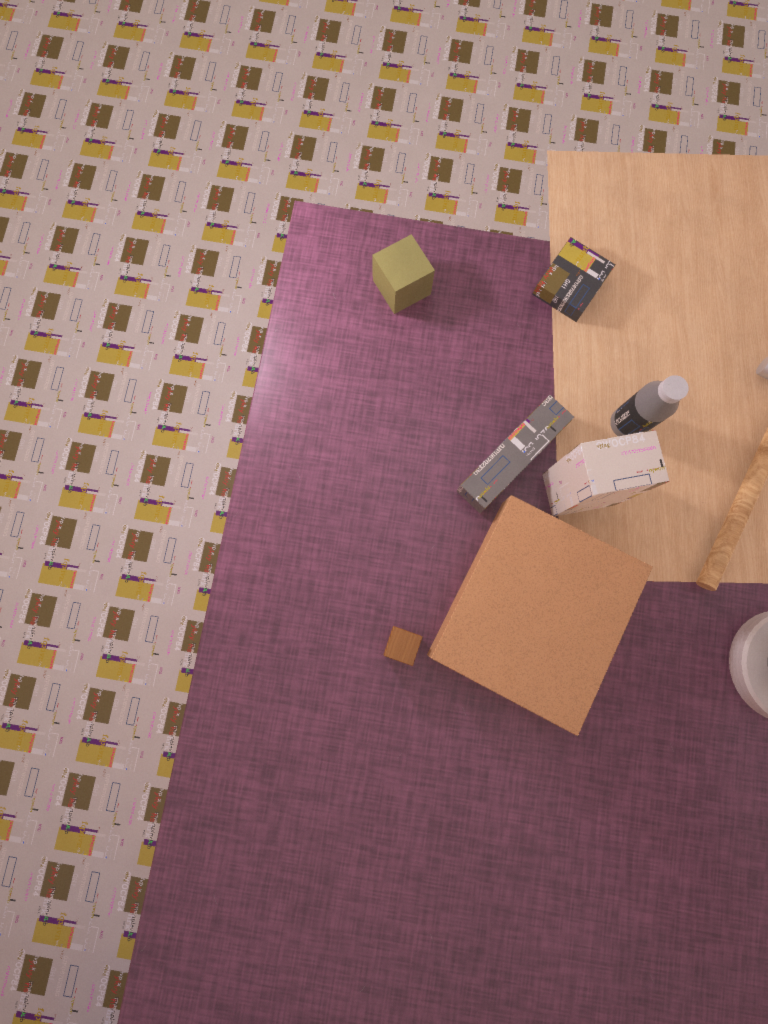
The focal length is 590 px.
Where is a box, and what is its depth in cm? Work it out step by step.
Location: (573, 279)
Opposite edges: (553, 307), (592, 250)
Apparent span = sqrt((592 - 553)^2 + (307 - 250)^2) = 69 px
Actual span ≈ 9.6 cm
Distance from the camera = focal length * actual span / apparent span = 590 * 9.6 / 69 = 82.1 cm
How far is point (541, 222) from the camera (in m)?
1.693
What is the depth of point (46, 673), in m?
1.478
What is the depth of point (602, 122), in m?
1.747
